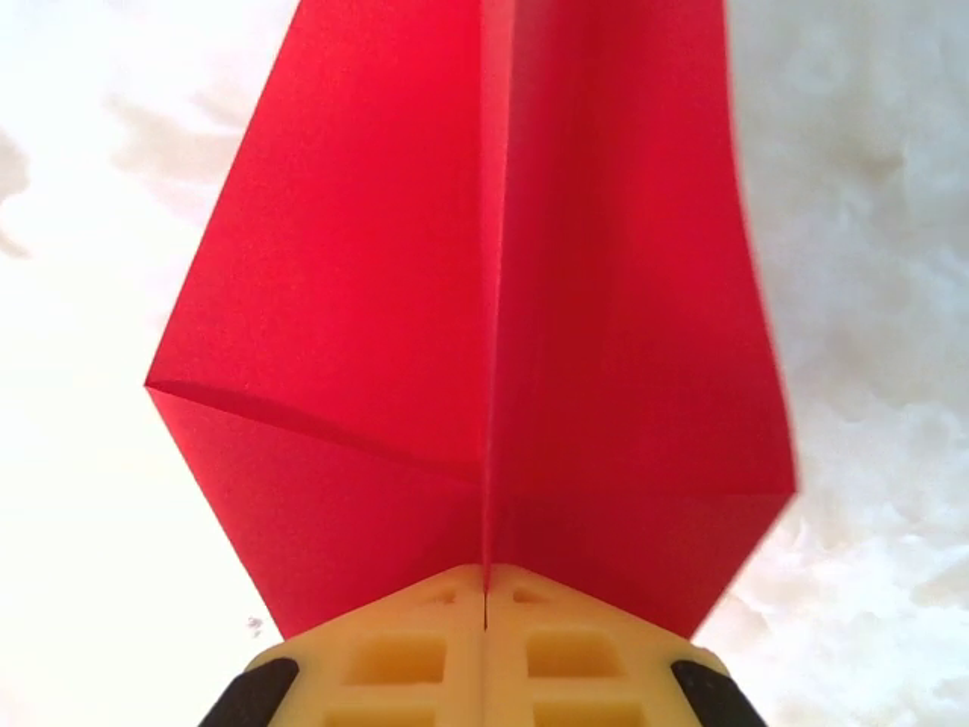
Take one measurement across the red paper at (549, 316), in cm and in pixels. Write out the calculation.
Physical size ≈ 13.7 cm
Opposite edges: (171, 318), (762, 316)
Size in the image = √((762 - 171)² + (318 - 316)²) = 591 px
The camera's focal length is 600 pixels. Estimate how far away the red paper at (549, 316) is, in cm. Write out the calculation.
Distance from the camera = focal length × physical size / size in the image = 600 × 13.7 / 591 = 13.9 cm
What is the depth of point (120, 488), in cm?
14.2
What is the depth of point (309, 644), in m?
0.07
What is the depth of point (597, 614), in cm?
7.3
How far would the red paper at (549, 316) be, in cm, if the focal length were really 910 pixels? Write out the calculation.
Distance from the camera = focal length × physical size / size in the image = 910 × 13.7 / 591 = 21.1 cm
